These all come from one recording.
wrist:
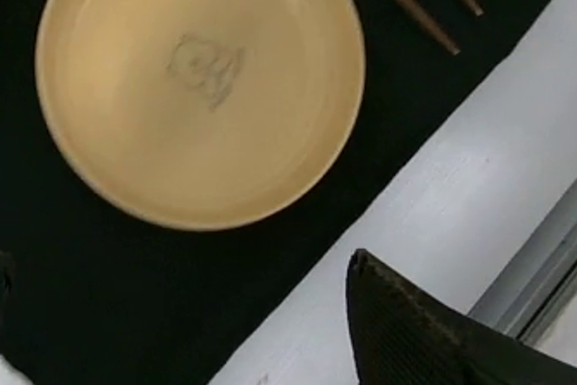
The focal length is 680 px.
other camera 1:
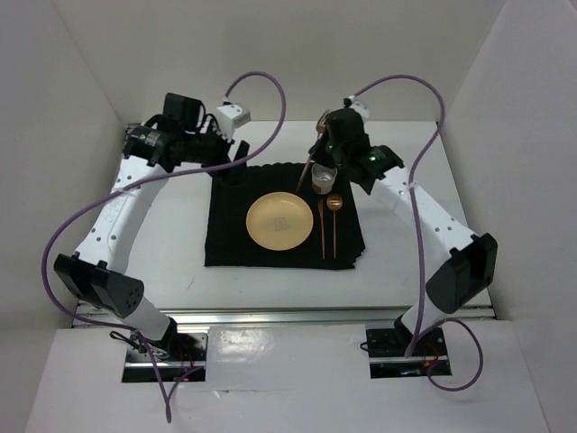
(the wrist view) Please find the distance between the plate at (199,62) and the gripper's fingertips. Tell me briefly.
About 300 millimetres straight-line.

